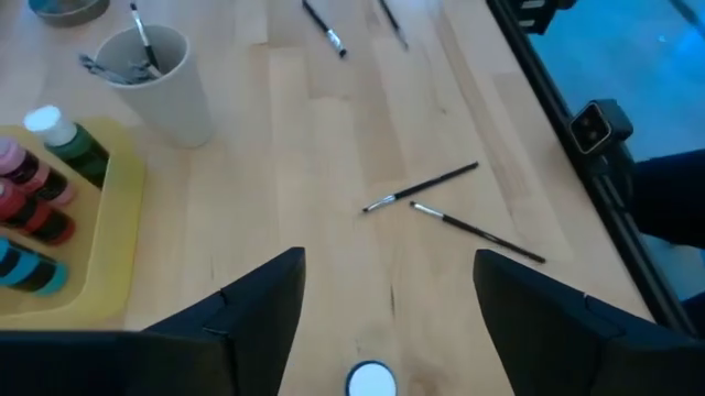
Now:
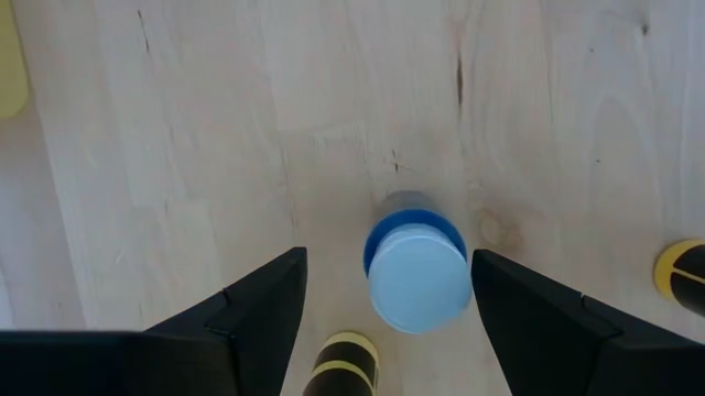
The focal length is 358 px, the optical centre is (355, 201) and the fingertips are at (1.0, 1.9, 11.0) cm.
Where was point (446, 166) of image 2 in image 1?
[388, 348]
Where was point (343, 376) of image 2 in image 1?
out of view
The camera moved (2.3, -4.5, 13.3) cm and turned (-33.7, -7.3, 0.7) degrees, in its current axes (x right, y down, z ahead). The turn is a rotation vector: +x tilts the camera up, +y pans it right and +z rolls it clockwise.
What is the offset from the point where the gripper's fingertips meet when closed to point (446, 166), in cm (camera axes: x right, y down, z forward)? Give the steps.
Match in image 1: (388, 348)
Lens distortion: small
With the camera's turn undone = (388, 348) rotated by (33.7, 7.3, -0.7) degrees = (433, 129)
Disparity in y = 129 - 166 = -37 px
Pixels from centre = 129 - 201 = -72 px
Depth = (focal length * move down - pixels from centre * move ahead) / disparity = (358 * (-4.5) - (-72) * 13.3) / (-37) = (-1611 - (-957.6)) / (-37) = -653.4 / (-37) = 17.7 cm
Right of the camera = (x - centre x) * depth / focal length = (446 - 355) * 17.7 / 358 = 4.5 cm
Down from the camera = (y - centre y) * depth / focal length = (166 - 201) * 17.7 / 358 = -1.7 cm
From the fingertips = (right, down, depth) - fingertips = (4.5, -1.7, 17.7) - (1.0, 1.9, 11.0) = (3.5, -3.6, 6.7) cm
Is that point where the fingertips would close? no
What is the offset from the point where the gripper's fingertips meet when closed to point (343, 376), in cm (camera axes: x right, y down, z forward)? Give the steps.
Match in image 1: out of view, so can't triangulate
Estimated depth ≈ 15.9 cm
Right of the camera = (x - centre x) * depth / focal length = (343 - 355) * 15.9 / 358 = -0.5 cm
Down from the camera = (y - centre y) * depth / focal length = (376 - 201) * 15.9 / 358 = 7.8 cm
From the fingertips = (right, down, depth) - fingertips = (-0.5, 7.8, 15.9) - (1.0, 1.9, 11.0) = (-1.5, 5.9, 4.9) cm
Is that point where the fingertips would close? no
